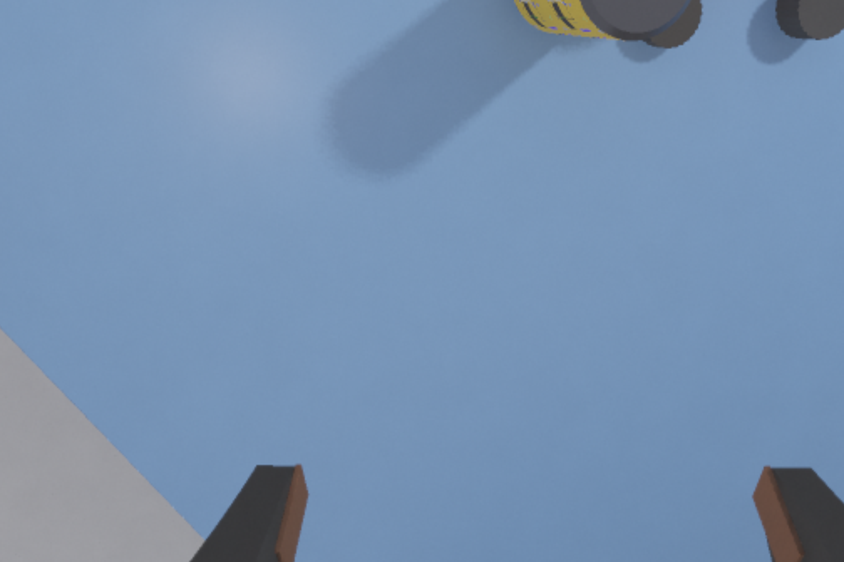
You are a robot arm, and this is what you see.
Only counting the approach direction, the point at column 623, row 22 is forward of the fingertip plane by 28.4 centimetres.
